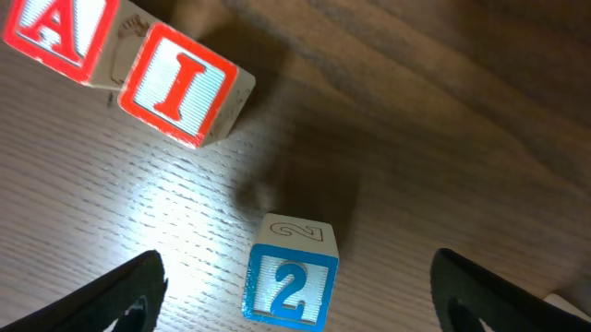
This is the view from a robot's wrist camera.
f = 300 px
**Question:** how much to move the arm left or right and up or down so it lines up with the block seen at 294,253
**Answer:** 0.1 cm to the right and 0.4 cm up in the end effector's frame.

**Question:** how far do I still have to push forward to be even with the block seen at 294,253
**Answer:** 0.6 cm or so.

